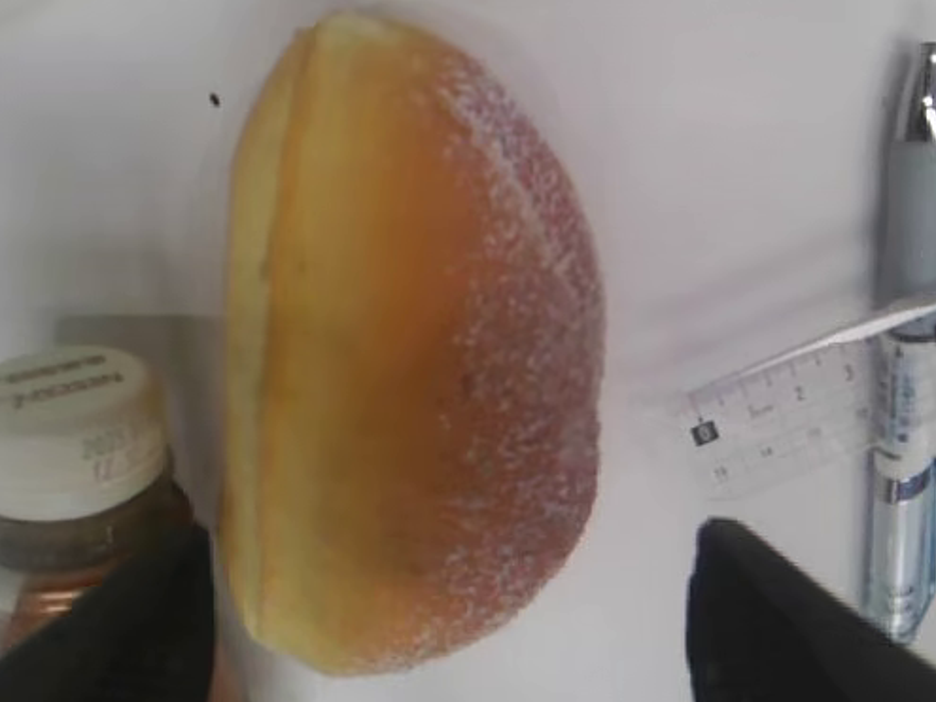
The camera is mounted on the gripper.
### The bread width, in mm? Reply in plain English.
The physical width of the bread comes out to 54 millimeters.

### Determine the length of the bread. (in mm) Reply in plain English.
At full length, the bread measures close to 100 millimeters.

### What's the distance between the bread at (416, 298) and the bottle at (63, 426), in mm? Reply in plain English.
The distance from the bread at (416, 298) to the bottle at (63, 426) is 63 millimeters.

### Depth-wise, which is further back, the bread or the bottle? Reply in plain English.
Of the bread and the bottle, the one with the larger depth is the bottle.

